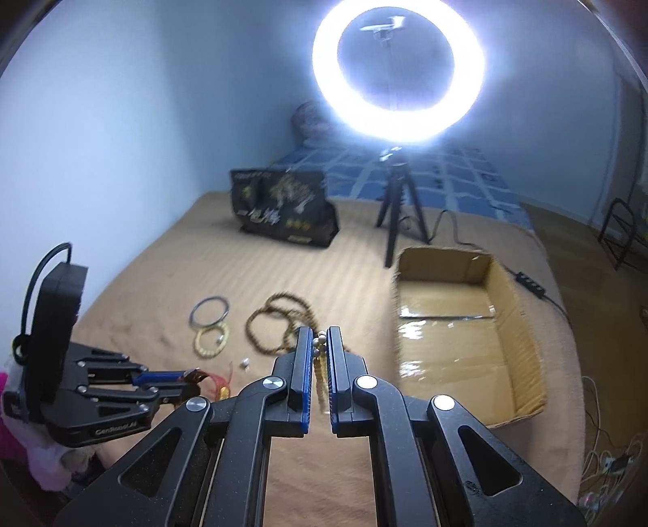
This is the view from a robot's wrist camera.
Operator: Which is farther out, point 383,185 or point 389,357?
Robot: Point 383,185
Operator: Camera-to-point 141,272 range in centimetres? Round it. Don't use digits.
Robot: Forty-eight centimetres
Operator: Of point 431,129 and point 368,229, which has the smaller depth?
Robot: Point 431,129
Operator: How far away does point 391,218 sit from the point where this was shot in centimetres? Round it. Don't use digits.
Robot: Forty-one centimetres
